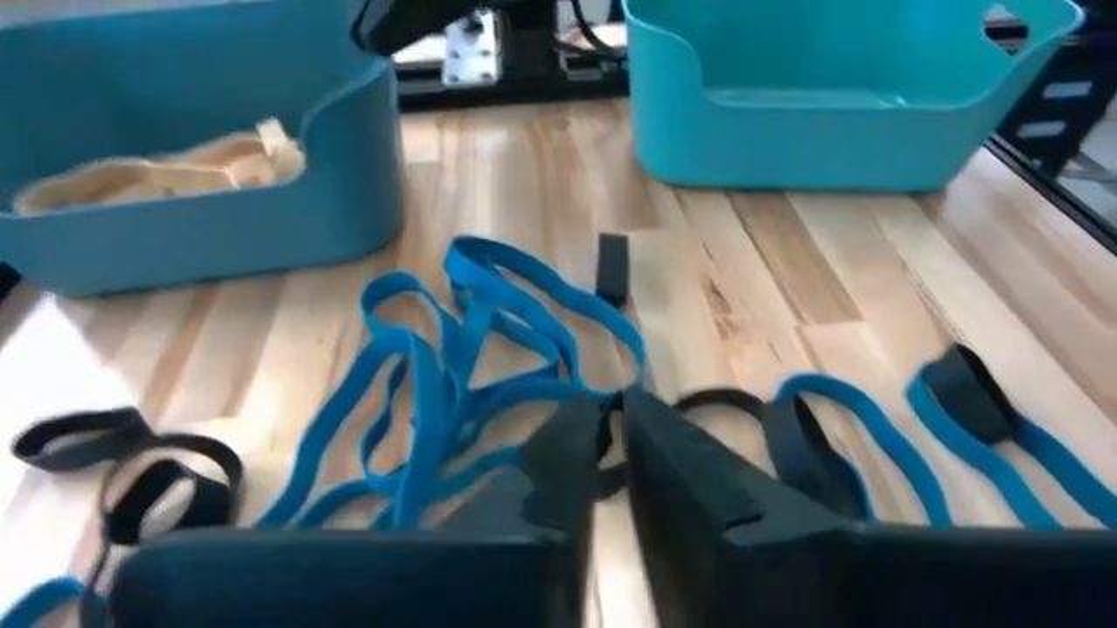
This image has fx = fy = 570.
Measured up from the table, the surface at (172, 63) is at eighty-three millimetres.
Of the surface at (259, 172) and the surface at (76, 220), the surface at (76, 220) is higher.
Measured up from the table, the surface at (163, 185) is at forty-five millimetres.
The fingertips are one hundred fifty-three millimetres off the table.
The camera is two hundred forty-six millimetres above the table.
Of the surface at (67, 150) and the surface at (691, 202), the surface at (67, 150) is higher.
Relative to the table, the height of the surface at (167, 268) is nineteen millimetres.
